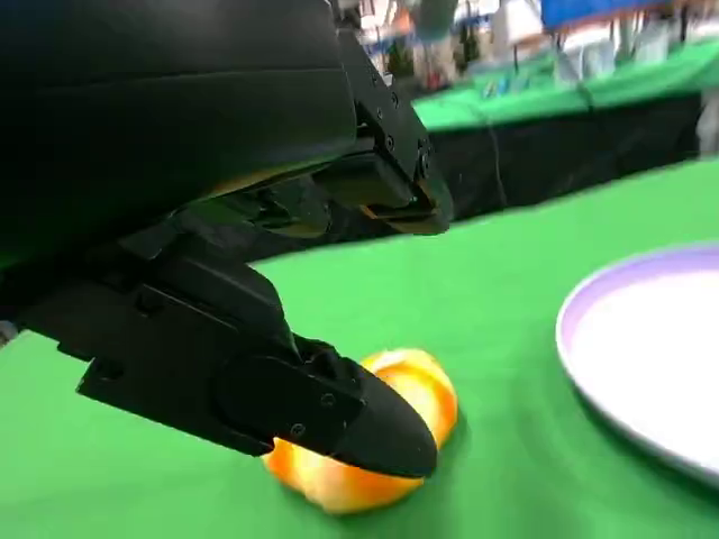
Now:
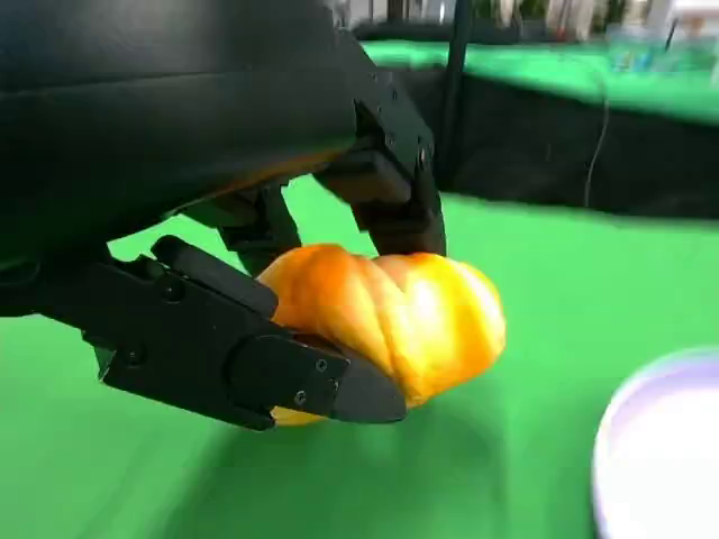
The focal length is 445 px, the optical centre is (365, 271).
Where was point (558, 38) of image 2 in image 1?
[432, 86]
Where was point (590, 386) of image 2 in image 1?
[549, 319]
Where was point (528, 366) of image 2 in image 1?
[503, 323]
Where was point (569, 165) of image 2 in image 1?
[480, 180]
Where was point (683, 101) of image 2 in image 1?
[543, 104]
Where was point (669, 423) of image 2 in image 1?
[602, 316]
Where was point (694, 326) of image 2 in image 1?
[605, 256]
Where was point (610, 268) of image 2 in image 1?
[536, 241]
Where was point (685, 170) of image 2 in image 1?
[569, 153]
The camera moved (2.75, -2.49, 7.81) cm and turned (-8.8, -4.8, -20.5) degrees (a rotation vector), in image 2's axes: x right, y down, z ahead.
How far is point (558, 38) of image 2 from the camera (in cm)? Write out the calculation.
In image 1: (432, 86)
Lens distortion: small
With the camera's turn undone = (432, 86) rotated by (8.8, 4.8, 20.5) degrees = (557, 43)
Disparity in y = 43 - 38 = 5 px, too small to triangulate
Depth by eye ≈ 92.4 cm
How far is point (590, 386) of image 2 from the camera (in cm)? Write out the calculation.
In image 1: (549, 319)
Lens distortion: small
With the camera's turn undone = (549, 319) rotated by (8.8, 4.8, 20.5) degrees = (573, 322)
Disparity in y = 322 - 386 = -64 px
Pixels from centre = 322 - 271 = 51 px
Depth = (focal length · move down - pixels from centre · move ahead) / disparity = (445 · (-2.49) - 51 · 7.81) / (-64) = (-1108.05 - 398.31) / (-64) = -1506.36 / (-64) = 23.5 cm
